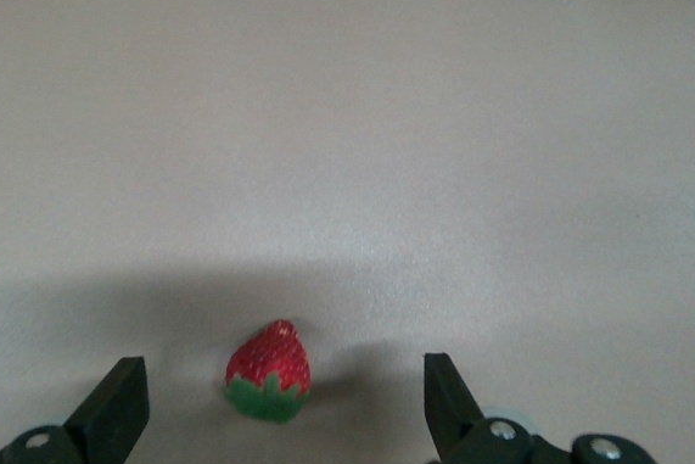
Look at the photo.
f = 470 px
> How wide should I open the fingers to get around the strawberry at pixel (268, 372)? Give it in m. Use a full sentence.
A grasp on the strawberry at pixel (268, 372) requires a jaw opening of about 0.032 m.
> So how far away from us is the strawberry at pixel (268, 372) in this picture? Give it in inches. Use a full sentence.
The distance between the lens and the strawberry at pixel (268, 372) is 6.6 in.
